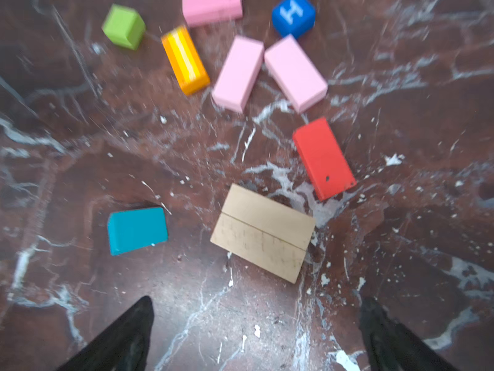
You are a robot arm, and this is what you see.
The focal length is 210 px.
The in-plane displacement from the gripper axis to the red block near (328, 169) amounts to 6.2 centimeters to the right and 2.3 centimeters up.
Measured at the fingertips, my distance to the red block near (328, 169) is 11.7 centimeters.
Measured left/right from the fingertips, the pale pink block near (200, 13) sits 5.1 centimeters to the left.
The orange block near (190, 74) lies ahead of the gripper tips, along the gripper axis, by 16.4 centimeters.
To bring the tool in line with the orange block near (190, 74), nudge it left.
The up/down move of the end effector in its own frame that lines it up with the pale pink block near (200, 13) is 13.9 centimeters up.
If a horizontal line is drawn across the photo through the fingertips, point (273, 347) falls below it.
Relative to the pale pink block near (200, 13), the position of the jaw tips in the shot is lower.
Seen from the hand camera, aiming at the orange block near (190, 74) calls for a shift up.
